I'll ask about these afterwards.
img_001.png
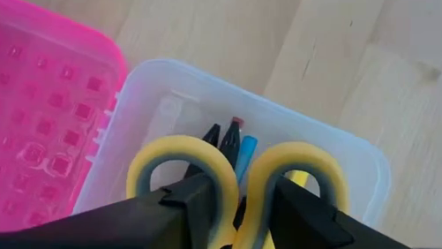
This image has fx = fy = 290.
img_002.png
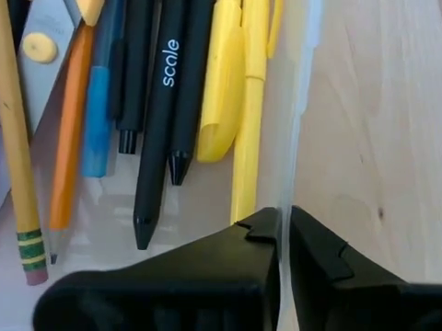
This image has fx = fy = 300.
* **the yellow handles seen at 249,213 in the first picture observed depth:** 9.9 cm
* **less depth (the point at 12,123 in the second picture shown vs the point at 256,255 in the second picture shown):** the point at 256,255 in the second picture shown
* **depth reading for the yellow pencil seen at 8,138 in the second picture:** 11.2 cm
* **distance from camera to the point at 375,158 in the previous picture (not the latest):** 17.5 cm
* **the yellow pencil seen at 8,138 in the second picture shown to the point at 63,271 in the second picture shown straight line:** 5.7 cm
